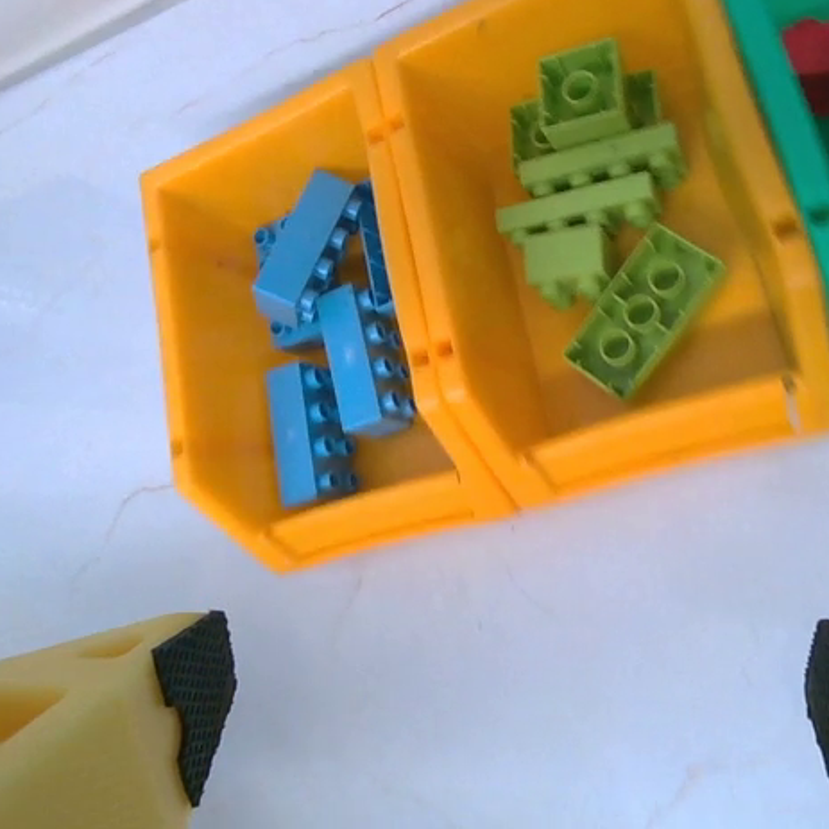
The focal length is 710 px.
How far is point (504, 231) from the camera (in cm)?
28.4
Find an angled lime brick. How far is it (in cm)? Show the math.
Location: (611, 203)
Opposite edges: (505, 234), (658, 196)
Span in pixels = √((658 − 505)² + (234 − 196)²) = 158 px
Physical span ≈ 6.2 cm
Distance from the camera = focal length × physical span / span in pixels = 710 × 6.2 / 158 = 27.9 cm
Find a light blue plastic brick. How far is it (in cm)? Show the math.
Location: (312, 448)
Opposite edges: (303, 364), (320, 499)
Span in pixels = √((320 − 303)² + (499 − 364)²) = 136 px
Physical span ≈ 6.1 cm
Distance from the camera = focal length × physical span / span in pixels = 710 × 6.1 / 136 = 31.8 cm
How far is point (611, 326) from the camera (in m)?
0.275
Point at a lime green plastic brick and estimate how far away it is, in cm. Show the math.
Location: (666, 278)
Opposite edges: (593, 381), (692, 245)
Span in pixels = √((692 − 593)² + (381 − 245)²) = 168 px
Physical span ≈ 6.4 cm
Distance from the camera = focal length × physical span / span in pixels = 710 × 6.4 / 168 = 27.0 cm
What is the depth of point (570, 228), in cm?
27.7
